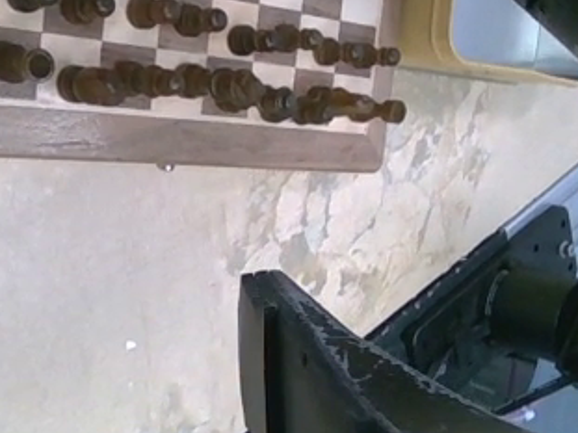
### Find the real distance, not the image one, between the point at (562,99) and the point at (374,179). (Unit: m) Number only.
0.228

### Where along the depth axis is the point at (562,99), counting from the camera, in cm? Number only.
68.2

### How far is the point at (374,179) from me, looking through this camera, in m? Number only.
0.538

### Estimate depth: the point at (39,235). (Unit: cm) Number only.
37.5

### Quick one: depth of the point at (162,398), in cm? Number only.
44.7

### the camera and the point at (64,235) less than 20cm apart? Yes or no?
no

